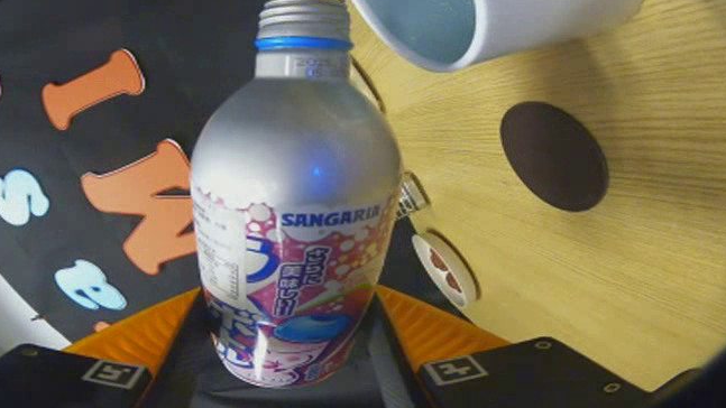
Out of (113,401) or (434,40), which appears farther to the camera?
(434,40)

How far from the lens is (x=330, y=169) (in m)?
0.089

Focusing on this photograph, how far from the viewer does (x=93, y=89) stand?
66.7 cm

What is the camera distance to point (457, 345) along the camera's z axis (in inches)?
4.17

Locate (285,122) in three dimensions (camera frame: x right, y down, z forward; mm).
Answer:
(-19, -23, 88)

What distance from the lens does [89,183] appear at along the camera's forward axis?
75.2 cm

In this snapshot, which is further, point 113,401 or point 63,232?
point 63,232

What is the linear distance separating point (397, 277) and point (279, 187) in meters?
1.034

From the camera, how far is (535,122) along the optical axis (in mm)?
224

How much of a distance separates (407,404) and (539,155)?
21.9 centimetres

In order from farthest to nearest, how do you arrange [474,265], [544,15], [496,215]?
[474,265], [496,215], [544,15]

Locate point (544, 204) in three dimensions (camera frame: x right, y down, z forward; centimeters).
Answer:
(15.0, 0.5, 27.6)

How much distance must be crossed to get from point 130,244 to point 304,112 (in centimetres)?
98.3

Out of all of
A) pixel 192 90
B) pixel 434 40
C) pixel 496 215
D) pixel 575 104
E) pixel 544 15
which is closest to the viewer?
pixel 544 15

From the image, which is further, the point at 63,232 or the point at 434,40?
the point at 63,232

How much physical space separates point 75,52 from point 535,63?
947 mm

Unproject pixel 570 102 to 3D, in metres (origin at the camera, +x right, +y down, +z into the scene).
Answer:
(0.124, -0.060, 0.181)

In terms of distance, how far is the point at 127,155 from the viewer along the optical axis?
76.3cm

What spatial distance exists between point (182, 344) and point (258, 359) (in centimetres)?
3.2

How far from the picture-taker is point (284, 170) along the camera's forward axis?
8.6 centimetres

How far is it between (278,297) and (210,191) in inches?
1.64

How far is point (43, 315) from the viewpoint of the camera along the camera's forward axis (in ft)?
2.726

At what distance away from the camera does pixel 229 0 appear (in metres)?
0.689
